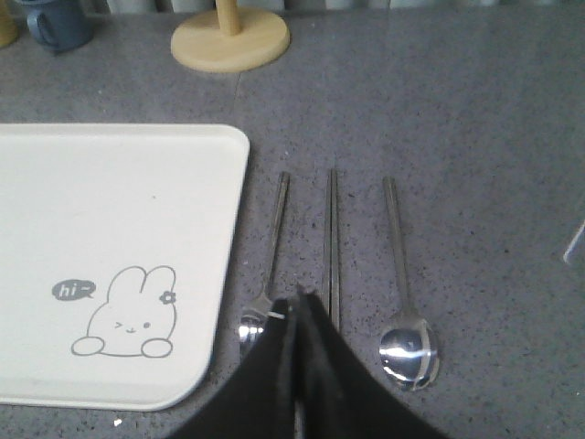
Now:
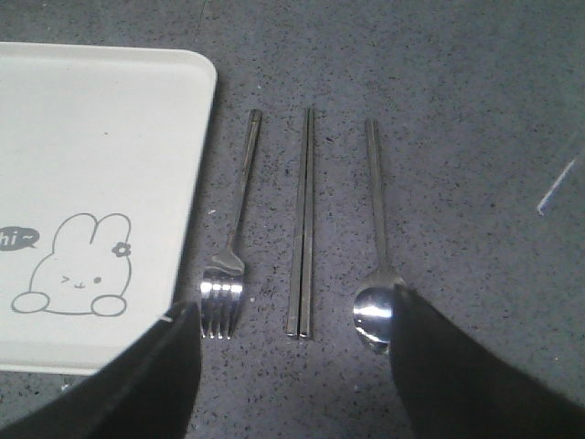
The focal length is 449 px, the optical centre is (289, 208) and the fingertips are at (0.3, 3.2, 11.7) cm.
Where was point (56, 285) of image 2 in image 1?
[110, 330]
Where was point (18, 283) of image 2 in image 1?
[77, 329]
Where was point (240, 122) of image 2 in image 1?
[271, 183]
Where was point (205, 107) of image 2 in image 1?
[239, 172]
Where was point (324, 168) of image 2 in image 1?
[348, 221]
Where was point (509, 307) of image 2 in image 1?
[529, 346]
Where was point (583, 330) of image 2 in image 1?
out of view
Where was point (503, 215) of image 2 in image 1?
[517, 260]
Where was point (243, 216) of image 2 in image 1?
[275, 265]
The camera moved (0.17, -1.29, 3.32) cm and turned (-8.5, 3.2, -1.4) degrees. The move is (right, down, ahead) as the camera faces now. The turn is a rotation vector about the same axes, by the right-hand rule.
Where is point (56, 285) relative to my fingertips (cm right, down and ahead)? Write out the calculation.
Same point in image 1: (110, 330)
Lens distortion: small
Corrected for the turn = (110, 330) rotated by (8.5, -3.2, 1.4) degrees = (84, 258)
Shift in x = 84 - 56 = 28 px
Pixels from centre = 84 - 289 = -205 px
Depth = (focal length * move right - pixels from centre * move ahead) / shift = (449 * 0.17 - (-205) * 3.32) / 28 = (76.33 - (-680.6)) / 28 = 756.93 / 28 = 27.0 cm
Right of the camera = (x - centre x) * depth / focal length = (56 - 289) * 27.0 / 449 = -14.0 cm
Down from the camera = (y - centre y) * depth / focal length = (285 - 208) * 27.0 / 449 = 4.6 cm
From the fingertips = (right, down, depth) - fingertips = (-14.0, 4.6, 27.0) - (0.3, 3.2, 11.7) = (-14.3, 1.4, 15.3) cm
If I closed now, would that point be between the fingertips? no
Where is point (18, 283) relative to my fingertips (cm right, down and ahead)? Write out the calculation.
Same point in image 1: (77, 329)
Lens distortion: small
Corrected for the turn = (77, 329) rotated by (8.5, -3.2, 1.4) degrees = (50, 257)
Shift in x = 50 - 18 = 32 px
Pixels from centre = 50 - 289 = -239 px
Depth = (focal length * move right - pixels from centre * move ahead) / shift = (449 * 0.17 - (-239) * 3.32) / 32 = (76.33 - (-793.48)) / 32 = 869.81 / 32 = 27.2 cm
Right of the camera ≈ -16.2 cm
Down from the camera ≈ 4.4 cm
From the fingertips = (right, down, depth) - fingertips = (-16.2, 4.4, 27.2) - (0.3, 3.2, 11.7) = (-16.5, 1.2, 15.5) cm
If I closed now, would that point be between the fingertips? no
